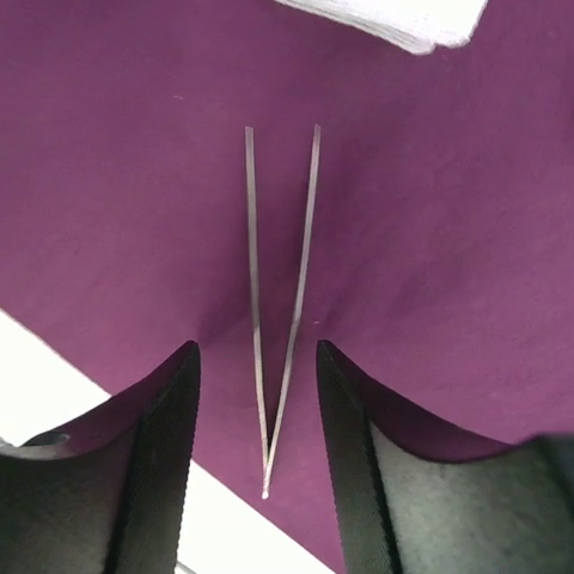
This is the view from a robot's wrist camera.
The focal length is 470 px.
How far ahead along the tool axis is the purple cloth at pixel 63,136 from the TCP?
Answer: Still 31mm.
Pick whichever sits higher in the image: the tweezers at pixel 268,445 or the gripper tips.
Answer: In the image, the gripper tips appear higher than the tweezers at pixel 268,445.
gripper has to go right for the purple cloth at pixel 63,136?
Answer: no
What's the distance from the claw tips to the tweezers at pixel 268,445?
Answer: Around 45mm to the tweezers at pixel 268,445.
